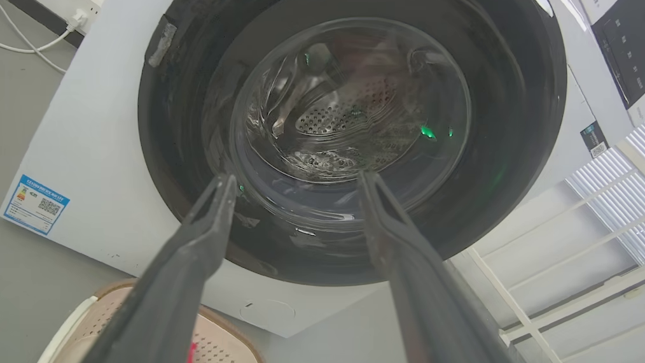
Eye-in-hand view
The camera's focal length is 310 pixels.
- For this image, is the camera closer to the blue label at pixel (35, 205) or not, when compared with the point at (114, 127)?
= No
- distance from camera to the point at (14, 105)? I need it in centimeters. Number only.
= 60.9
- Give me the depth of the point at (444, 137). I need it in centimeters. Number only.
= 42.9
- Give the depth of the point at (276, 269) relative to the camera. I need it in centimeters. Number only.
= 50.4
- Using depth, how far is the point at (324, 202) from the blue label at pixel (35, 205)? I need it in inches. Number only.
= 17.6
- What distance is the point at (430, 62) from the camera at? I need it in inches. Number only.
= 14.3
